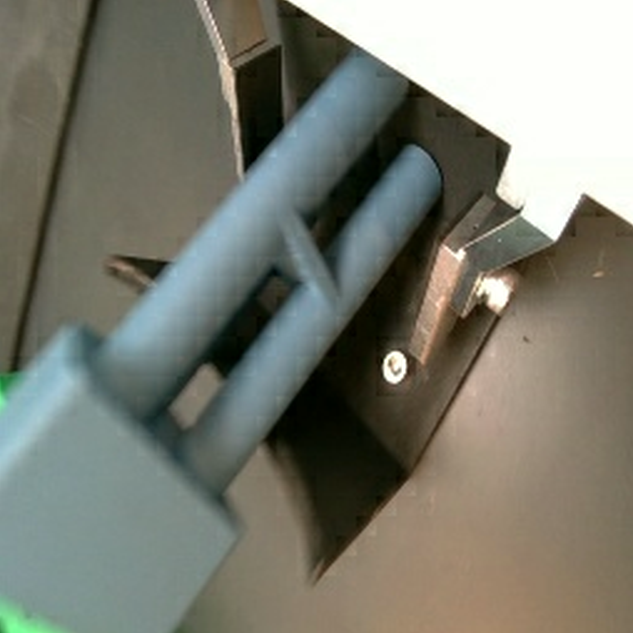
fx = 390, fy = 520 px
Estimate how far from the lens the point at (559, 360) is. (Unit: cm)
Estimated at 13.9 centimetres.
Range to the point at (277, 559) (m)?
That's 0.207 metres.
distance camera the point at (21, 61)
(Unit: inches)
I'd say 11.4 inches.
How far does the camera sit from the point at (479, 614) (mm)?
154 millimetres.
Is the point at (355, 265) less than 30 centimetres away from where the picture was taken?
yes
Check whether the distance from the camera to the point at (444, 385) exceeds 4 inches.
yes
